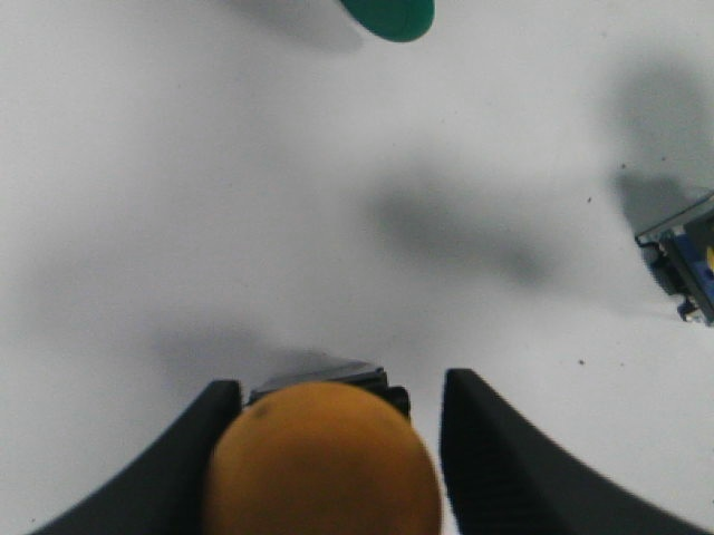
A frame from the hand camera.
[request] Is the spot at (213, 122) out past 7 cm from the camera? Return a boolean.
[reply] true
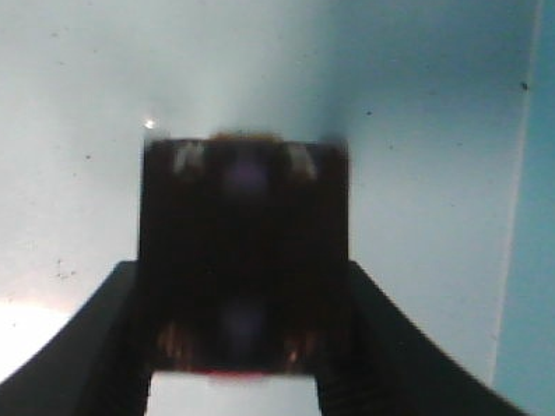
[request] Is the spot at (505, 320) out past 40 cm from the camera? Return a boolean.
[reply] false
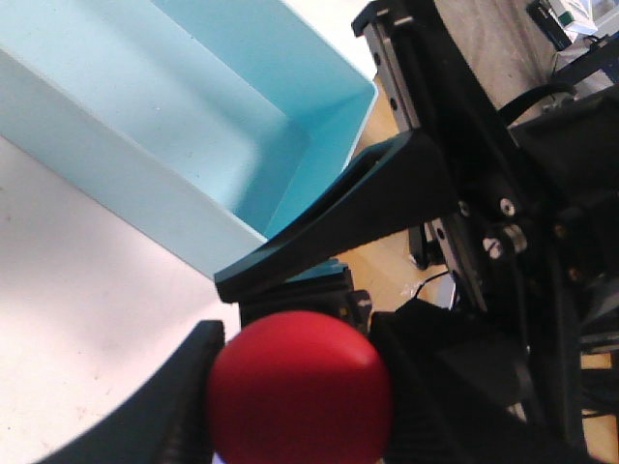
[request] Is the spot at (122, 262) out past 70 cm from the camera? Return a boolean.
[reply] false
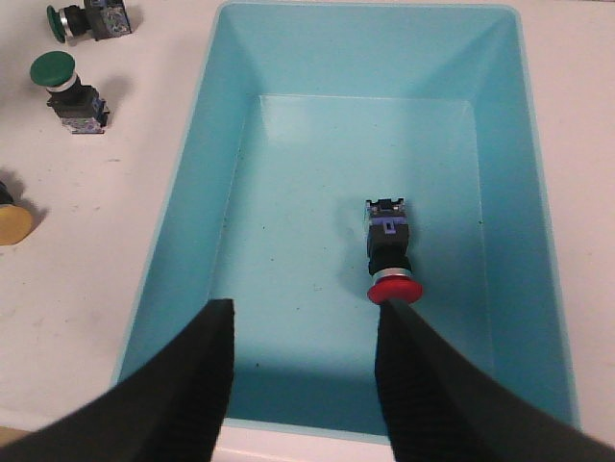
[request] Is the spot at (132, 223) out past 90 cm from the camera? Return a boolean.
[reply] false
